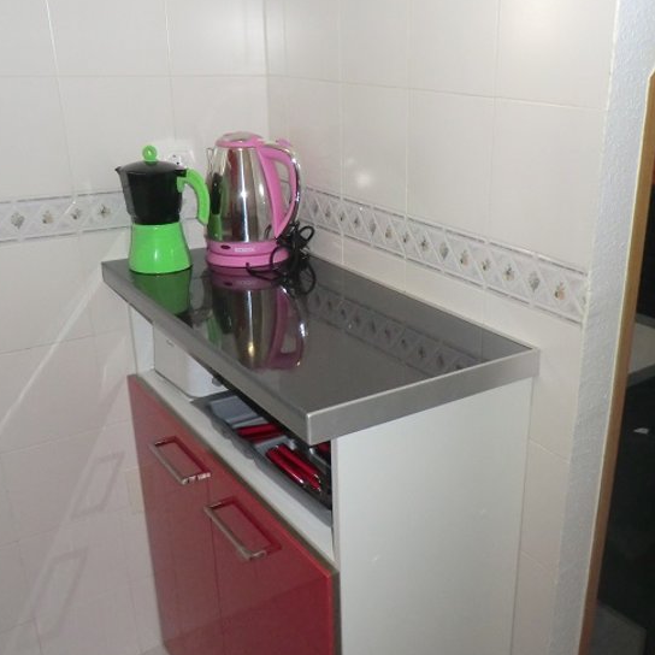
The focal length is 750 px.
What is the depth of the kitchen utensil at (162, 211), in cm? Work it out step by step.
Endpoints: (152, 146), (152, 275)
True span ~ 24.3 cm
Apparent span = 275 - 146 = 129 px
Distance = focal length * true span / apparent span = 750 * 24.3 / 129 = 141.3 cm
